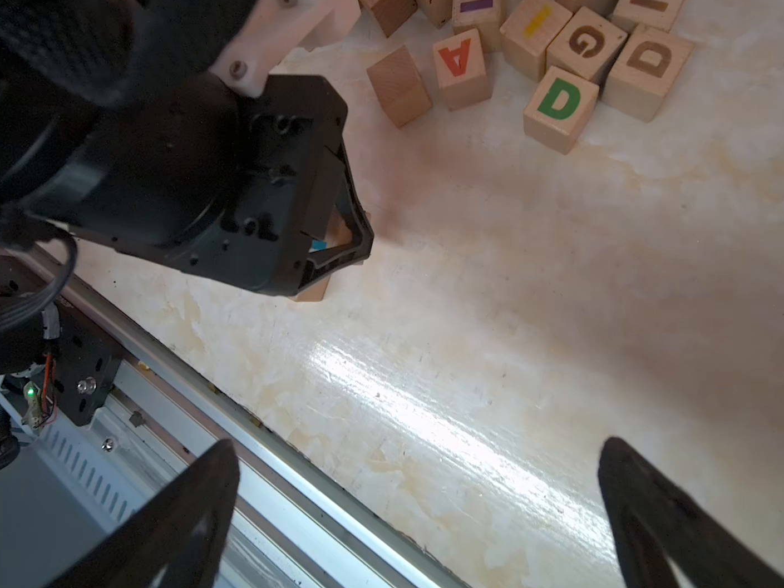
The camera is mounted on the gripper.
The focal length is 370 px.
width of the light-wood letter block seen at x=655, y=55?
approx. 3.0cm
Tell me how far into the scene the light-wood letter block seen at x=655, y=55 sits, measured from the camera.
approx. 19.2cm
